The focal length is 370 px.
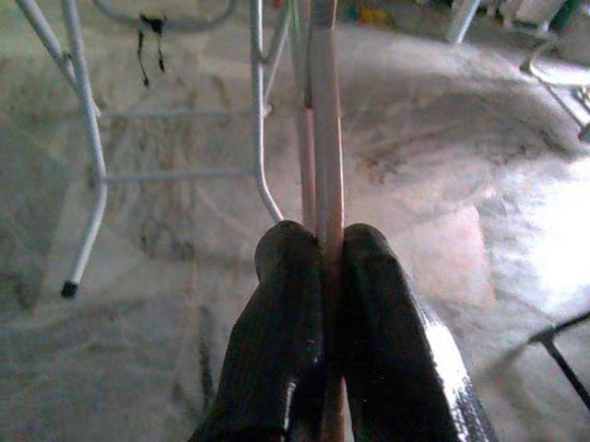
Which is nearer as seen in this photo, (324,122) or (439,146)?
(324,122)

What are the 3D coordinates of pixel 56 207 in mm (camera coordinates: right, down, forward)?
(-563, -25, 880)

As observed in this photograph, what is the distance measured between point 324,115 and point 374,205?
0.96m

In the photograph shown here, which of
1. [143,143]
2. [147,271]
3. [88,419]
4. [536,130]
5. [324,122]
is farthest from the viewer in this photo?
[536,130]

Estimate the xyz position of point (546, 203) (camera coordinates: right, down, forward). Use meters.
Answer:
(0.764, -0.046, 1.136)

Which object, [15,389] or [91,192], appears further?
[91,192]

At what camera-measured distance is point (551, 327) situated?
81.9cm

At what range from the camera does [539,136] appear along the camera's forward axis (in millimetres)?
1340

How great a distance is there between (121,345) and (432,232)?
0.78m

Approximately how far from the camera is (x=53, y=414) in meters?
0.64

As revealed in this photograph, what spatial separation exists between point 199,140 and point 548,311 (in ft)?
3.29

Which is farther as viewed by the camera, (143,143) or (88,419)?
(143,143)

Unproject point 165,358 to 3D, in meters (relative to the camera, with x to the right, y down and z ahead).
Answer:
(-0.250, 0.271, 0.719)

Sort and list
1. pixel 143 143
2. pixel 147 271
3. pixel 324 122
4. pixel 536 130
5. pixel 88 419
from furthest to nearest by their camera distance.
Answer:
1. pixel 536 130
2. pixel 143 143
3. pixel 147 271
4. pixel 88 419
5. pixel 324 122

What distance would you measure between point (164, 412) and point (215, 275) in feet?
0.92

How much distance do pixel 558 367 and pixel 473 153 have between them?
26.53 inches

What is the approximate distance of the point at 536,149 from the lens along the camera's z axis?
1292mm

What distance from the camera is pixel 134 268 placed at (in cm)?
81.6

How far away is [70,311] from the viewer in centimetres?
74.7

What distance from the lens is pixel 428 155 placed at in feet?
3.87

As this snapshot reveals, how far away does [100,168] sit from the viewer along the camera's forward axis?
758 mm

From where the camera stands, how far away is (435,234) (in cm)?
99.1

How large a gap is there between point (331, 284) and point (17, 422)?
0.80 m
